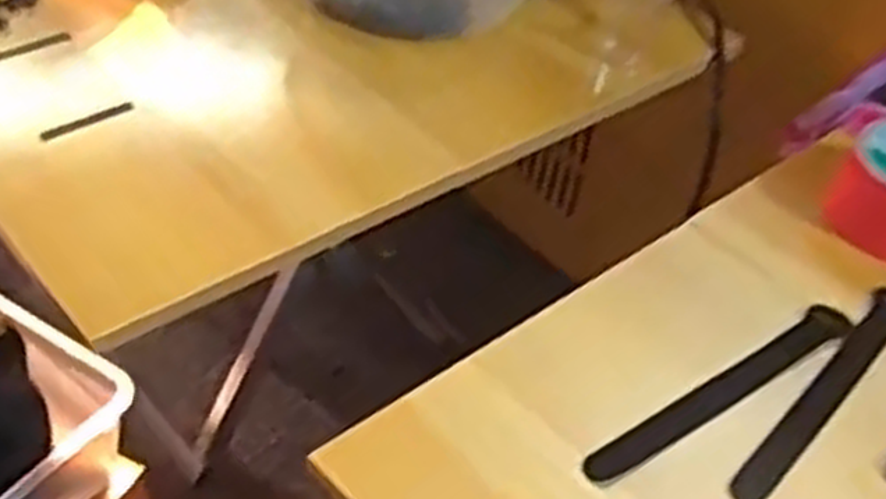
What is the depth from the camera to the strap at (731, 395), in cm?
59.2
